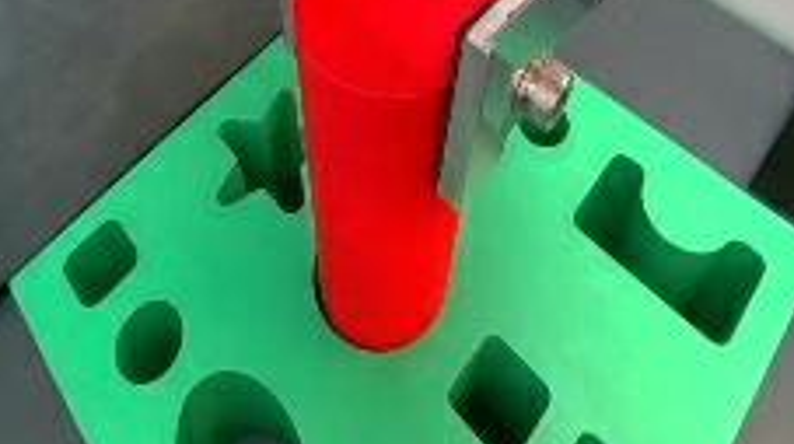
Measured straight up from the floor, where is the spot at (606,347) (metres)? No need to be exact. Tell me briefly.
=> Measured up from the floor, the spot at (606,347) is at 0.05 metres.
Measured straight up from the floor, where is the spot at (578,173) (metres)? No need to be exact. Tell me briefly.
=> Measured up from the floor, the spot at (578,173) is at 0.05 metres.
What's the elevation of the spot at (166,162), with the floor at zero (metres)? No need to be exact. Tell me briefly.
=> The spot at (166,162) is 0.05 metres above the floor.
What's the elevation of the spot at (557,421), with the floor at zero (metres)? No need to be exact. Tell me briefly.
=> Measured up from the floor, the spot at (557,421) is at 0.05 metres.
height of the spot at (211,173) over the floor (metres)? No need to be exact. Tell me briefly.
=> Measured up from the floor, the spot at (211,173) is at 0.05 metres.
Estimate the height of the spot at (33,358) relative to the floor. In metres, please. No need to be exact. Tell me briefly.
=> Relative to the floor, the height of the spot at (33,358) is 0.00 metres.
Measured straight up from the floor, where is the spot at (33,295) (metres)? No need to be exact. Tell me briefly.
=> The spot at (33,295) is 0.05 metres above the floor.
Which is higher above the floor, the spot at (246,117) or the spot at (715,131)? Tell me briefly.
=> The one that's higher is the spot at (246,117).
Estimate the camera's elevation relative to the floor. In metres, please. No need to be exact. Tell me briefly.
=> The camera is 0.23 metres above the floor.
